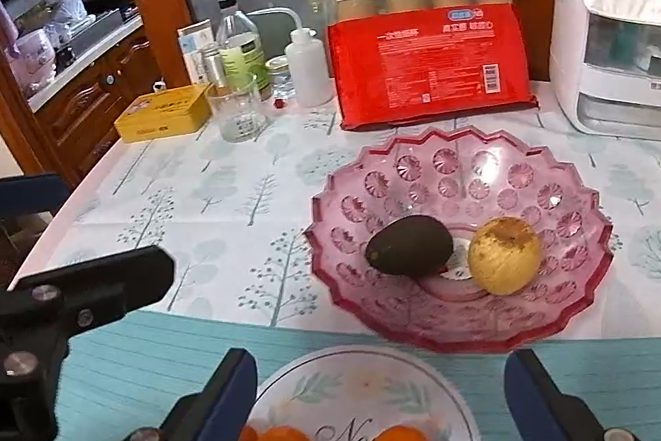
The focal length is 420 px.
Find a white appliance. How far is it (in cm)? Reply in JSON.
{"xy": [639, 74], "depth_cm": 44.6}
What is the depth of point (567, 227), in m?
0.380
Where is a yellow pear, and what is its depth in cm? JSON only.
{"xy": [504, 255], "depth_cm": 34.2}
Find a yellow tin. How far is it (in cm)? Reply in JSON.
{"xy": [164, 113], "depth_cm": 63.6}
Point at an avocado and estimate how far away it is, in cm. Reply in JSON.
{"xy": [410, 245], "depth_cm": 37.2}
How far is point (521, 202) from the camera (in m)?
0.431
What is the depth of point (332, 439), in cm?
31.0
